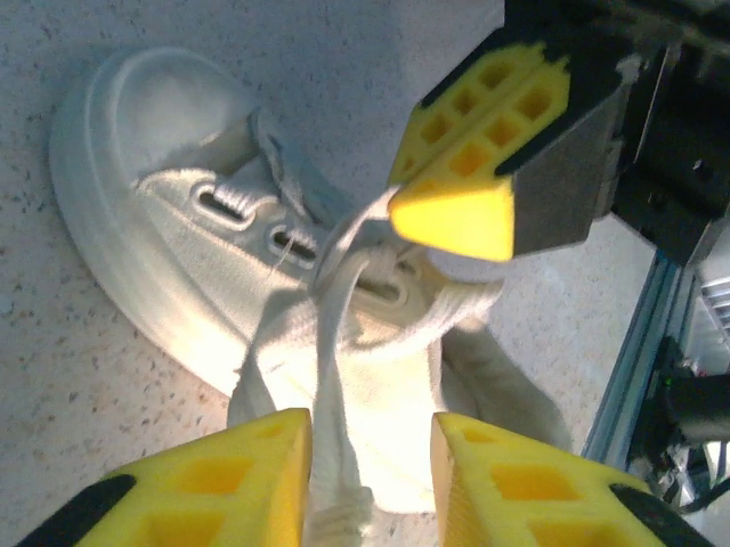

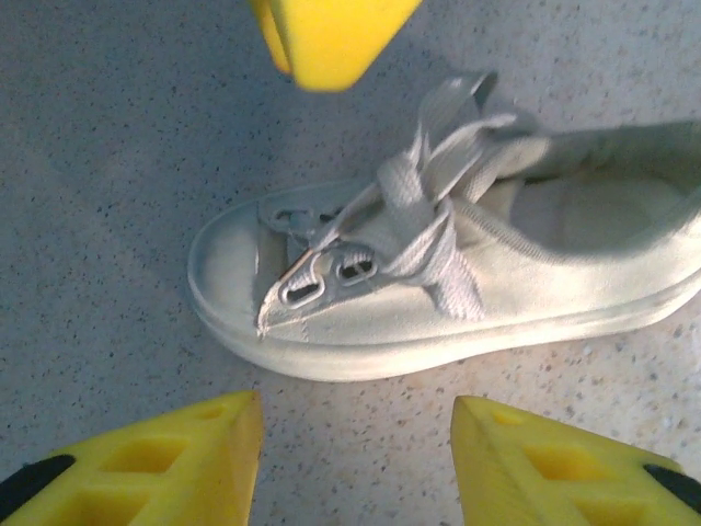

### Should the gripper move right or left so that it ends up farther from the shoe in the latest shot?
Left

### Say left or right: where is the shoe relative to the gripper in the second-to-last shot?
Left

